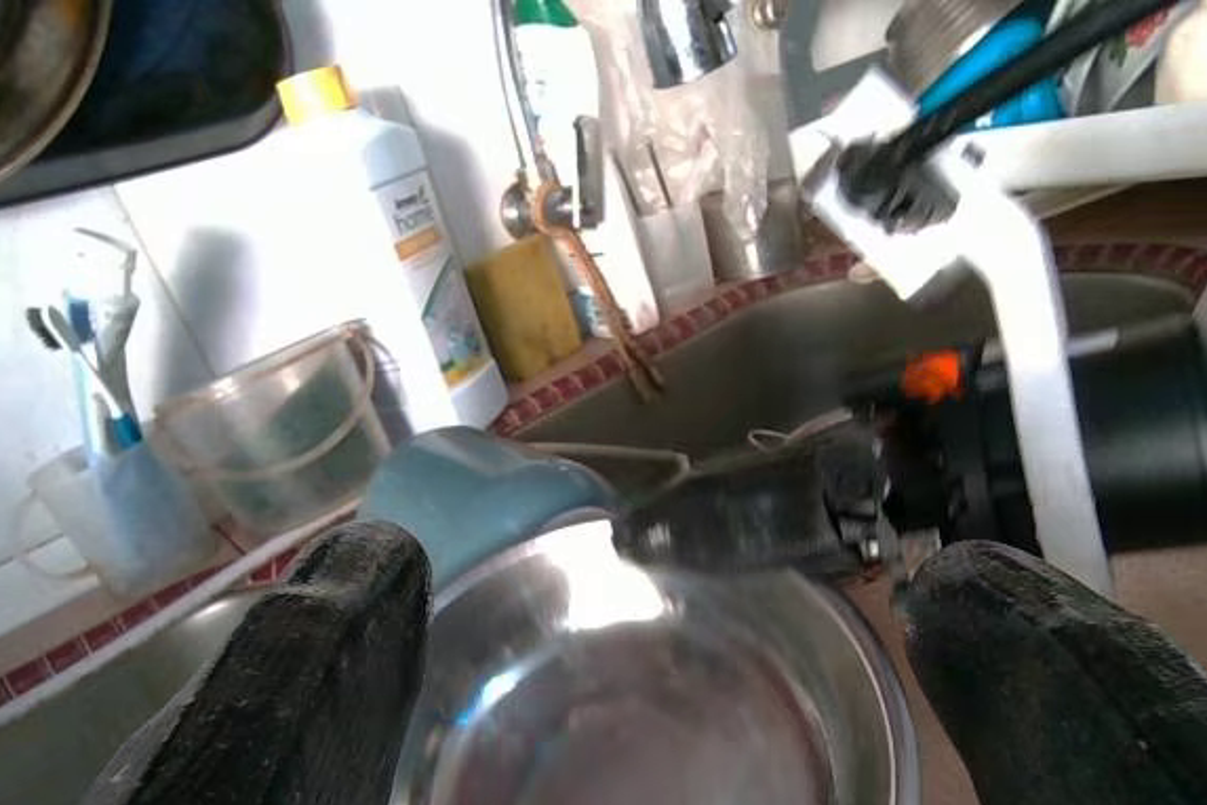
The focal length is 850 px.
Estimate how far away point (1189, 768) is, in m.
0.060
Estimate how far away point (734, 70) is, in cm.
58.7
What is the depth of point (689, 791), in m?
0.207
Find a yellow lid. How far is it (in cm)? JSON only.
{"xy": [314, 93], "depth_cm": 47.5}
